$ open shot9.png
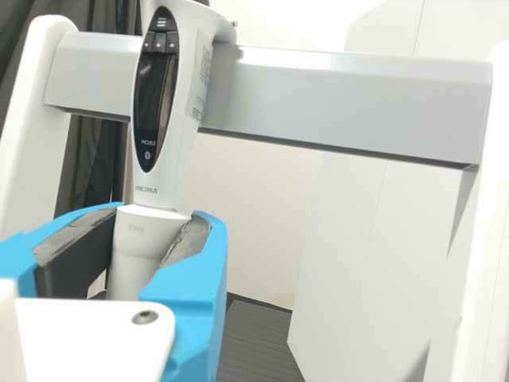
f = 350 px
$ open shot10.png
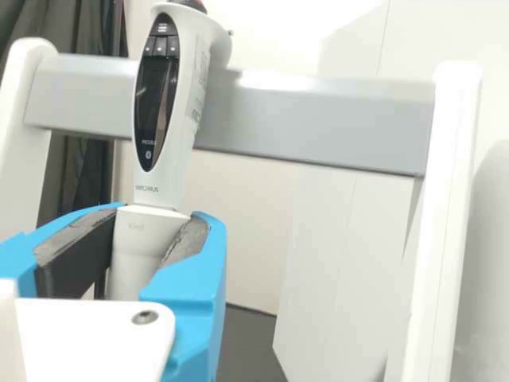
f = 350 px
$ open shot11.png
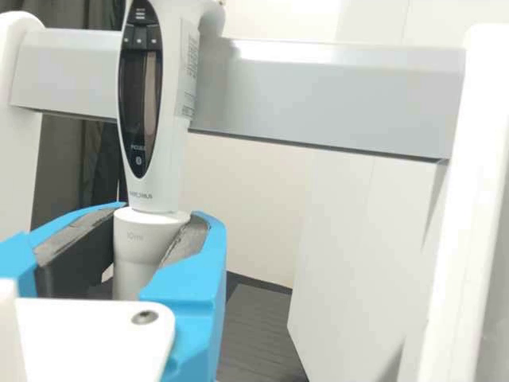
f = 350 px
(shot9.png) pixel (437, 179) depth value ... 10.0 inches
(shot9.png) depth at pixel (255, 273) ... 41.5 inches
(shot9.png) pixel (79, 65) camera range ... 8.6 inches
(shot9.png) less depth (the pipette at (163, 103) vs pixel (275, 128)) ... The pipette at (163, 103)
